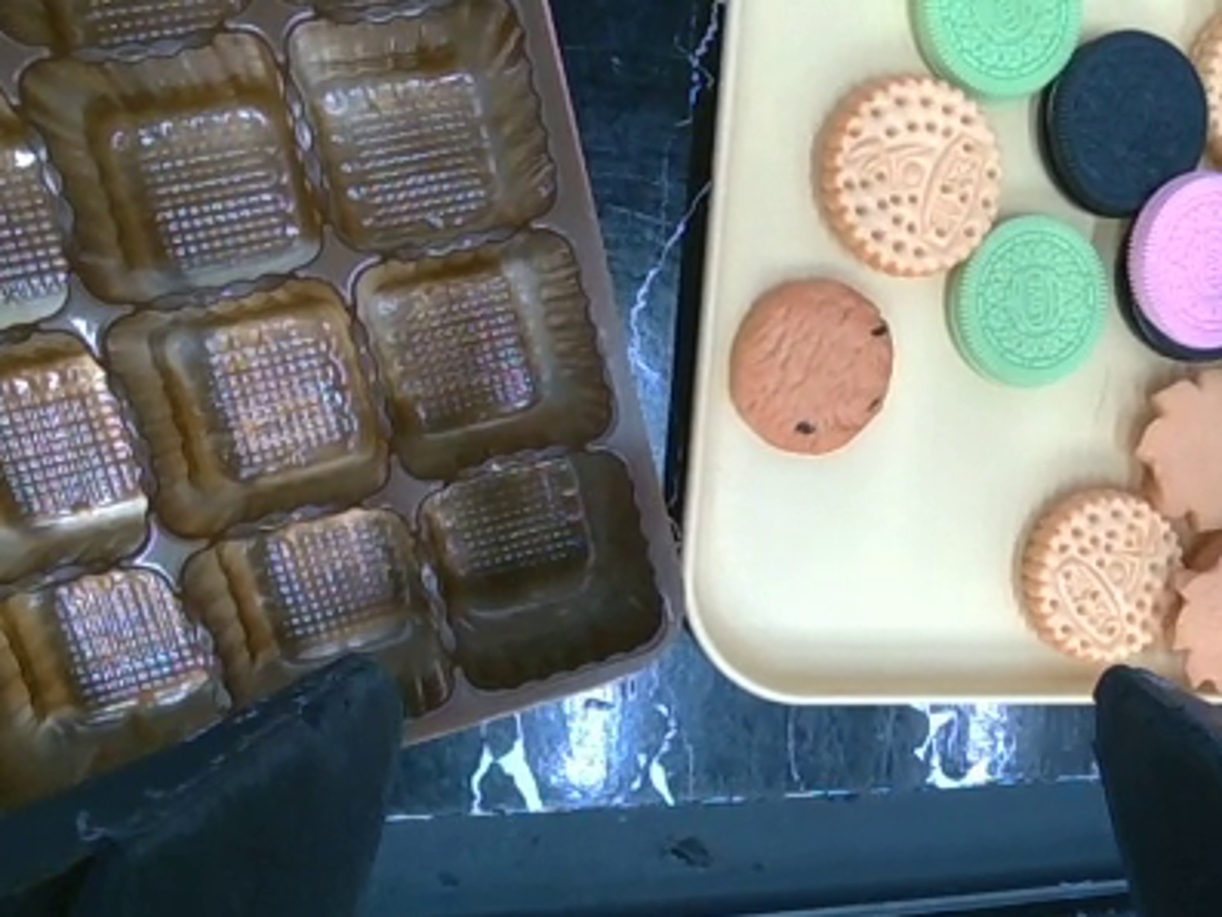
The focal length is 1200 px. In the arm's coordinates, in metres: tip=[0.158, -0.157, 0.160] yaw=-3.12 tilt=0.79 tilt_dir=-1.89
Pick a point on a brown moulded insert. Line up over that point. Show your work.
Brown moulded insert: pixel (1, 453)
Going straight down, the gripper lands at: (599, 570)
Error right in the picture ≈ -0.116 m
Error up in the picture ≈ 0.022 m
Picture right, in the arm's axes = (cos(yaw), sin(yaw)) = (cos(-3.12), sin(-3.12)) = (-1.000, -0.022)
Picture up, in the arm's axes = (-sin(yaw), cos(yaw)) = (0.022, -1.000)
Move = error right × picture right + error up × picture up = -0.116 × (-1.000, -0.022) + 0.022 × (0.022, -1.000) = (0.116, -0.019) m
Goal = tip + move = (0.158, -0.157) + (0.116, -0.019) = (0.274, -0.176) m
Length of the move = √(0.116² + (-0.019)²) = 0.118 m
Lined up before moving (within 0.02 m)? 0.118 ≥ 0.02, so no
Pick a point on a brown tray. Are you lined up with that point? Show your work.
Brown tray: pixel (204, 376)
Going straight down, the gripper lands at: (599, 570)
Error right in the picture ≈ -0.076 m
Error up in the picture ≈ 0.038 m
Picture right, in the arm's axes = (cos(yaw), sin(yaw)) = (cos(-3.12), sin(-3.12)) = (-1.000, -0.022)
Picture up, in the arm's axes = (-sin(yaw), cos(yaw)) = (0.022, -1.000)
Move = error right × picture right + error up × picture up = -0.076 × (-1.000, -0.022) + 0.038 × (0.022, -1.000) = (0.077, -0.036) m
Goal = tip + move = (0.158, -0.157) + (0.077, -0.036) = (0.235, -0.193) m
Length of the move = √(0.077² + (-0.036)²) = 0.085 m
Lined up (within 0.02 m)? 0.085 ≥ 0.02, so no
